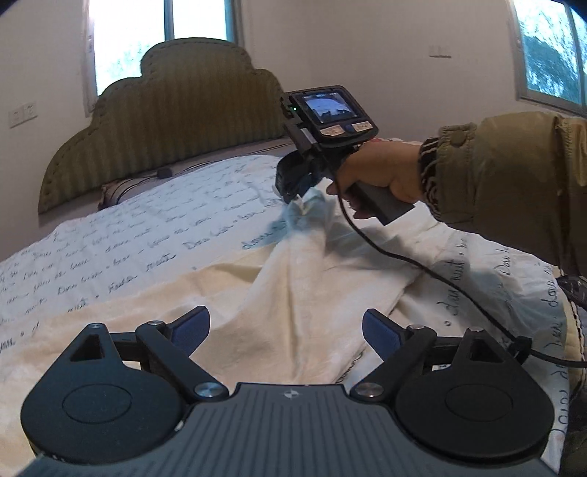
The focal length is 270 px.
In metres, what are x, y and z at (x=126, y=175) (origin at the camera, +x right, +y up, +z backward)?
(-0.900, 0.391, -1.260)

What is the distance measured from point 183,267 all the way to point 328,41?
239.3 cm

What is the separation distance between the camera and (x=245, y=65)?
158.3 centimetres

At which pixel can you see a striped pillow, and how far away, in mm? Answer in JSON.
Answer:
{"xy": [121, 191], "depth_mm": 1003}

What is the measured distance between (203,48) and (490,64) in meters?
1.904

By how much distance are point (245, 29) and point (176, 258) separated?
78.93 inches

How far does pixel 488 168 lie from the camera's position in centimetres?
15.8

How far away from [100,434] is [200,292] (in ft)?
0.739

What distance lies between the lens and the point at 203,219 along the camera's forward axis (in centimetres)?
44.0

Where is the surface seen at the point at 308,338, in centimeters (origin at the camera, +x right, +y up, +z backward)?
(1.2, -6.6, -19.1)

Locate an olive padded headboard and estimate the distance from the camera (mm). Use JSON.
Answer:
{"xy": [175, 110], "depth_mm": 1339}

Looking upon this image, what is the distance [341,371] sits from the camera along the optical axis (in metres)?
0.175

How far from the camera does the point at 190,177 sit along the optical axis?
74.5cm

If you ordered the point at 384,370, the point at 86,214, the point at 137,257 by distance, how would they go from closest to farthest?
the point at 384,370
the point at 137,257
the point at 86,214

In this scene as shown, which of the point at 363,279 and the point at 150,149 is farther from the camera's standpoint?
the point at 150,149

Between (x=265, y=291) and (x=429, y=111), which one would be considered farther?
(x=429, y=111)

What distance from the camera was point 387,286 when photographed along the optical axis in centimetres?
24.0

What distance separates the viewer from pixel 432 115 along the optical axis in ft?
5.346

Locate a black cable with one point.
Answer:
(441, 279)

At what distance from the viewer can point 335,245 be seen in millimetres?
319
